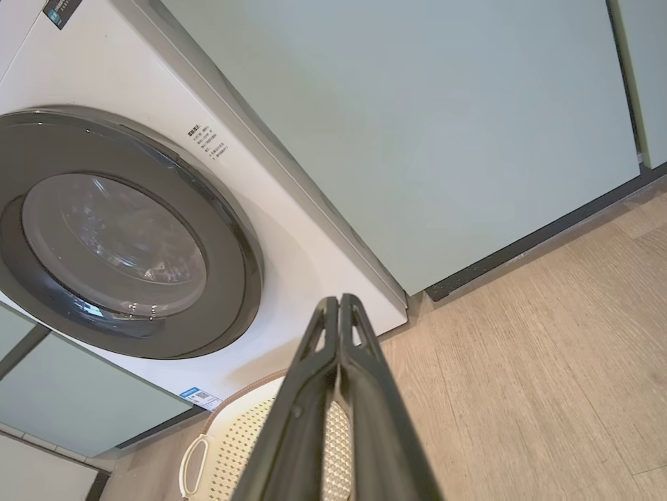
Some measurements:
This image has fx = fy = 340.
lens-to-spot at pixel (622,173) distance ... 51.0 cm
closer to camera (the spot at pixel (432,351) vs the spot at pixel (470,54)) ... the spot at pixel (470,54)
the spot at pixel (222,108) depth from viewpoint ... 43.2 cm
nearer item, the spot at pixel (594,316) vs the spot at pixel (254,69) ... the spot at pixel (254,69)
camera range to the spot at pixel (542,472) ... 41.7 cm
